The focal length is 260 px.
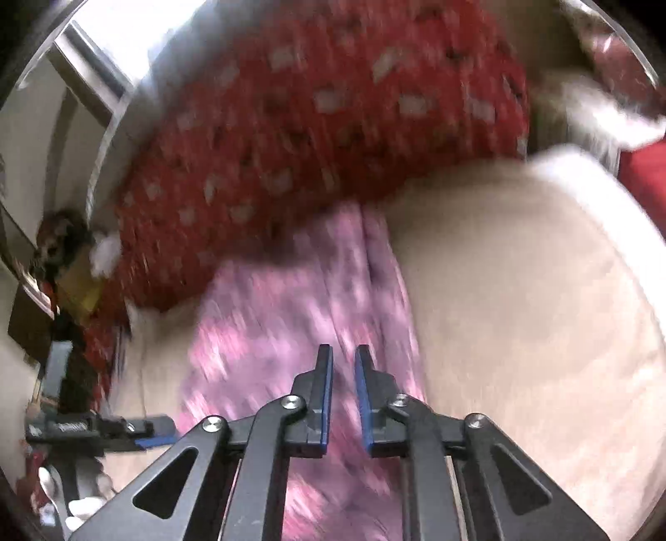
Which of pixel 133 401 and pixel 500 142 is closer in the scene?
pixel 500 142

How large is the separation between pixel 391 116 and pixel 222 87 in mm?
214

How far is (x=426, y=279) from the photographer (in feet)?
0.602

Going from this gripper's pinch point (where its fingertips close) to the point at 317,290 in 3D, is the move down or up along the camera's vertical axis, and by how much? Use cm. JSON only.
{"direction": "up", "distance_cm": 3.1}

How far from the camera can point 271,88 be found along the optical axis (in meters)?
0.229

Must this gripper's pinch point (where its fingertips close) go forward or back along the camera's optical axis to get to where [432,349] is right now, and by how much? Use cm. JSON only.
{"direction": "forward", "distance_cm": 2.1}

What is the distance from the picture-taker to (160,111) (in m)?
0.231

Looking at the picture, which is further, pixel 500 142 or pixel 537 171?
pixel 500 142

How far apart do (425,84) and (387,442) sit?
321 mm

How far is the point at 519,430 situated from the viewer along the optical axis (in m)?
0.090

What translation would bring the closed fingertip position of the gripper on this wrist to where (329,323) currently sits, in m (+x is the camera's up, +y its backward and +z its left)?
(0.010, -0.040, 0.006)

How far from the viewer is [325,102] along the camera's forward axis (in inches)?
9.52

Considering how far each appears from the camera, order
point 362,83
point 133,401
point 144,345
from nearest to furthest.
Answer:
point 362,83, point 133,401, point 144,345

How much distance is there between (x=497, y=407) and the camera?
0.106 meters

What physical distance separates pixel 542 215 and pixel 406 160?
19.4 cm

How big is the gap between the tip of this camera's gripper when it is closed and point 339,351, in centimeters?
2.4

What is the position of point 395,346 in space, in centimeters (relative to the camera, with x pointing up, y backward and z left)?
(-3.8, -15.0, -3.5)

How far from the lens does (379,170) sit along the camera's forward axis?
0.305 meters

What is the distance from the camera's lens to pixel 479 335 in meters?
0.134

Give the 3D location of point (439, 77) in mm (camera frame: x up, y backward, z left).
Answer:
(233, -200, -115)

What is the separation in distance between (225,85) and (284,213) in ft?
0.691

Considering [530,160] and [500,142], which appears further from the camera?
[500,142]

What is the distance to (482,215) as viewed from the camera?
7.14 inches

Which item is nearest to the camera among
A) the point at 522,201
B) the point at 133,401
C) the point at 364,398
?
the point at 364,398

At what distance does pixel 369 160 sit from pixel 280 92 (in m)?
0.142

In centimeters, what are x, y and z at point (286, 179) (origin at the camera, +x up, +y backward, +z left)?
(14.3, -32.4, 7.0)

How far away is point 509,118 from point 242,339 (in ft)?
1.278
